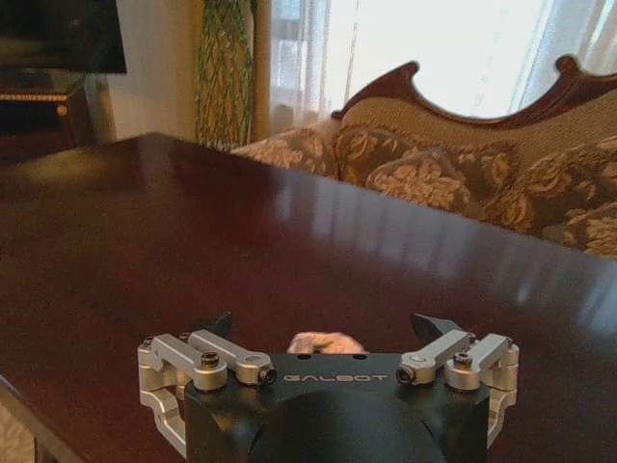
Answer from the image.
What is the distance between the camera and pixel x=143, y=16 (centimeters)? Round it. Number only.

227

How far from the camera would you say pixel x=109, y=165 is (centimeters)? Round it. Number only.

58

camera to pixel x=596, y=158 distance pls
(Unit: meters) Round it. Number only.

1.18

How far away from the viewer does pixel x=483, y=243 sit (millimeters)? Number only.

446

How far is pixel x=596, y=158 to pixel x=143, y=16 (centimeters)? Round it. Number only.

246

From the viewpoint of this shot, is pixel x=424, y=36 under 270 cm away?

Yes

